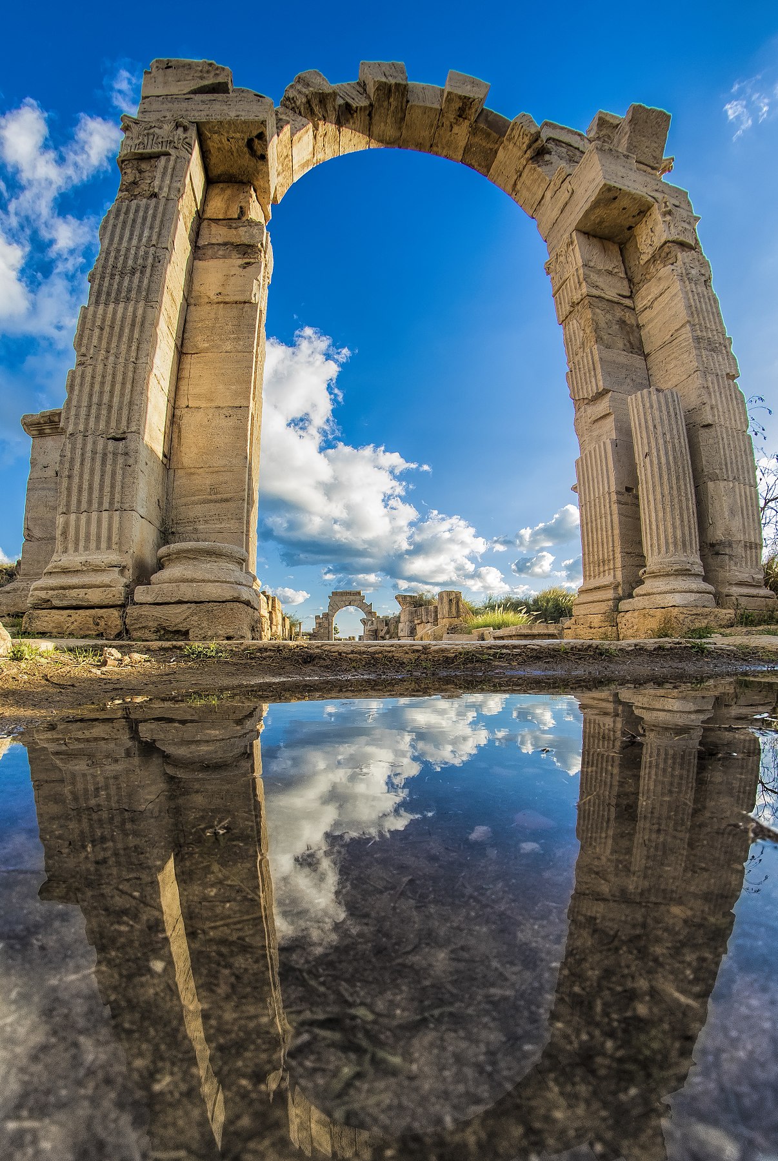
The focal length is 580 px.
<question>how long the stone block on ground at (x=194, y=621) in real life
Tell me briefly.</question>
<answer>That's around 1.13 m.</answer>
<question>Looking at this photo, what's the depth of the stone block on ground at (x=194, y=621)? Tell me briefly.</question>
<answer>I'd estimate 4.94 m.</answer>
